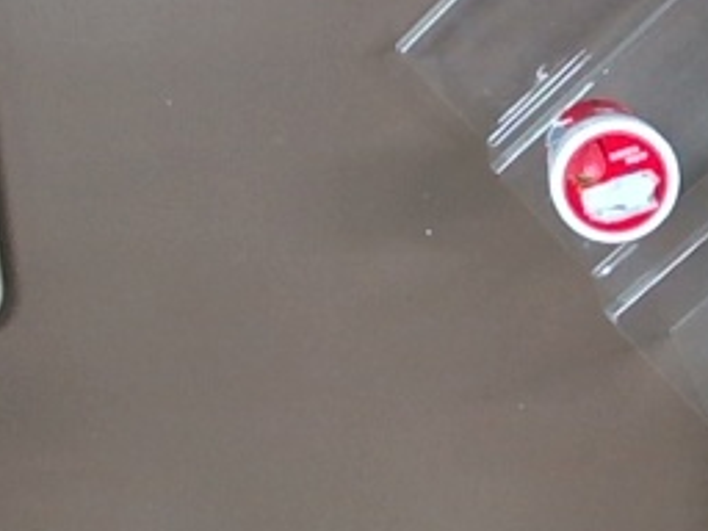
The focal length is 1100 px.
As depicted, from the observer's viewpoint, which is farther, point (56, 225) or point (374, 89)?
point (56, 225)

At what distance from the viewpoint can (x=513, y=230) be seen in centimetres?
62.5

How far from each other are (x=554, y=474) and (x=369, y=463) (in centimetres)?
11.2

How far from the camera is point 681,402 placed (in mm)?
643

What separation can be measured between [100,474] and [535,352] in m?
0.281

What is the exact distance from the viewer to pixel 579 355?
0.640 metres

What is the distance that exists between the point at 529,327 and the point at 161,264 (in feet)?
0.720

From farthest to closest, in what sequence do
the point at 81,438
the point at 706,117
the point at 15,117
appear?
1. the point at 81,438
2. the point at 15,117
3. the point at 706,117

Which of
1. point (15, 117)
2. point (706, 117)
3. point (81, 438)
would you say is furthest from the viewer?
point (81, 438)

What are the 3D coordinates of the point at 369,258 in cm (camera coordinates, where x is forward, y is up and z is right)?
(63.7, 0.4, 0.9)

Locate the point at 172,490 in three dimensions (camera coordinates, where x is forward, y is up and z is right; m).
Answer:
(0.702, -0.140, -0.112)

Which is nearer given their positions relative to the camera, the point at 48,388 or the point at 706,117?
the point at 706,117

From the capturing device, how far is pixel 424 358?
65.1cm

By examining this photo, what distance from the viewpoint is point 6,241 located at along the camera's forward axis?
0.666 m

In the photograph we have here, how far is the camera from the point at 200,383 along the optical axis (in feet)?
2.223

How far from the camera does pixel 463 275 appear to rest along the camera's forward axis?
24.94 inches

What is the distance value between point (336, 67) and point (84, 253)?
0.618ft

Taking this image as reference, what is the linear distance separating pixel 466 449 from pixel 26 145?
316mm

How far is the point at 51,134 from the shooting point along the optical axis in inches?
25.29

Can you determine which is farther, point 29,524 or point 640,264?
point 29,524

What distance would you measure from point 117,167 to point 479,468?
28.0cm

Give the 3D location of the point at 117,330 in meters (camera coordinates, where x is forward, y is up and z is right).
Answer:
(0.674, -0.039, -0.142)

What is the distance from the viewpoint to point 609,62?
0.585 meters
